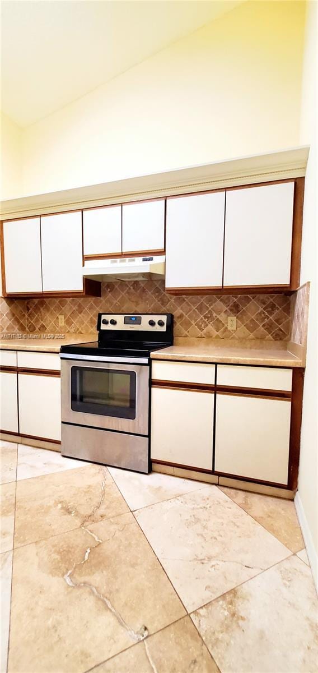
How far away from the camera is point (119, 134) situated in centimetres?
261

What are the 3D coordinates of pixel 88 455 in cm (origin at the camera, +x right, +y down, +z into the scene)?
(-55, 92, 220)

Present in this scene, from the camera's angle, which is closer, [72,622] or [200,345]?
[72,622]

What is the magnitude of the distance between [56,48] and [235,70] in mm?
1421

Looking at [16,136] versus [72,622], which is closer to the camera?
[72,622]

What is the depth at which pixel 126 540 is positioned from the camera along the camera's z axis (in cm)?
140

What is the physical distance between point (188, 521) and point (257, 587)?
45 cm

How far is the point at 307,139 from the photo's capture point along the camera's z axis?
1.75 m

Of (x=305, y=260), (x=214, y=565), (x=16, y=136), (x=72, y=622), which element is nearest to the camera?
(x=72, y=622)

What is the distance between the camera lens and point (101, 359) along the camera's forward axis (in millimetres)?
2074

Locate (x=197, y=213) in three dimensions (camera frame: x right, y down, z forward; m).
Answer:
(0.28, -0.90, 2.09)

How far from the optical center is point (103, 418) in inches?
83.2

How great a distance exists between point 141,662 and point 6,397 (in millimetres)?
2138

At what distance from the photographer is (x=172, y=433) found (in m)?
1.97

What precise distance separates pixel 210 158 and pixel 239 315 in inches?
50.5

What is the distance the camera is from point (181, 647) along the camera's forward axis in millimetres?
943

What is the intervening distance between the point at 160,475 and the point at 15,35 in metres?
3.45

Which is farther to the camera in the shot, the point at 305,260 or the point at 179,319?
the point at 179,319

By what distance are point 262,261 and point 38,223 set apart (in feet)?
6.62

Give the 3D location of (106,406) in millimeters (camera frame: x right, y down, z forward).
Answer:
(-387, 519, 2109)

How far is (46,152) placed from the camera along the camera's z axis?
2.94 m

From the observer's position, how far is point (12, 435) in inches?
101

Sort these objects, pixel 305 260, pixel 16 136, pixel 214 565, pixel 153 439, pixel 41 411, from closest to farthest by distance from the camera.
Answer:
pixel 214 565 → pixel 305 260 → pixel 153 439 → pixel 41 411 → pixel 16 136
